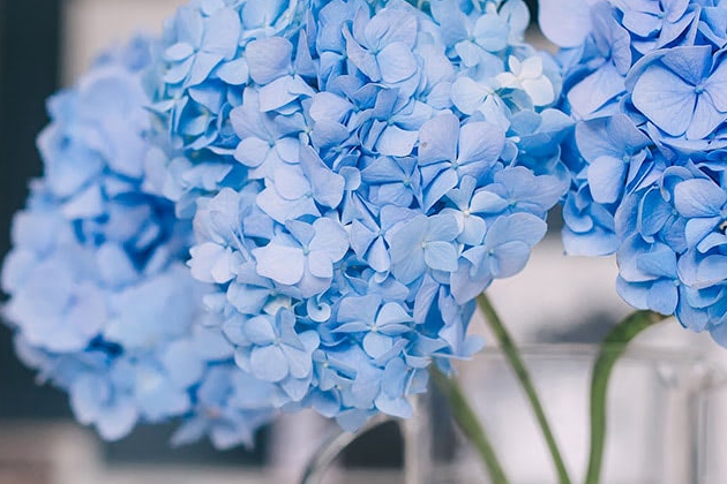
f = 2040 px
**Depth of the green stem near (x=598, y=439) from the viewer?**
700 mm.

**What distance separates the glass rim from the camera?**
710 mm.

